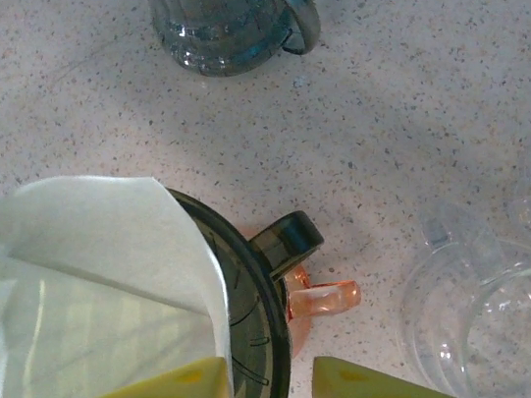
Query: Hey, is the hand aimed at the orange cup to within about 4 centimeters?
Result: no
Query: Are my fingertips within 9 centimeters of the grey jug?
Result: no
Query: Depth of the dark dripper from the viewer? Tell me briefly.
Result: Around 11.0 centimeters.
